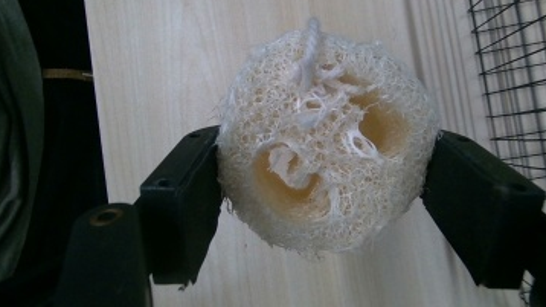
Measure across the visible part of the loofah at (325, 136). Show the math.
Physical span ≈ 5.2 cm
Edges: (283, 246), (360, 45)
Span in the image = √((360 - 283)² + (246 - 45)²) = 215 px
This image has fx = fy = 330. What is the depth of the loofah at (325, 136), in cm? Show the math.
Depth = focal length · physical span / span in the image = 330 · 5.2 / 215 = 8.0 cm
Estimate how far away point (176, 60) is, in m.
0.21
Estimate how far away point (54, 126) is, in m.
0.31
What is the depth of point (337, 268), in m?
0.20
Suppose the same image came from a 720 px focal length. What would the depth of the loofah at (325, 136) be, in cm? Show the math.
Depth = focal length · physical span / span in the image = 720 · 5.2 / 215 = 17.4 cm
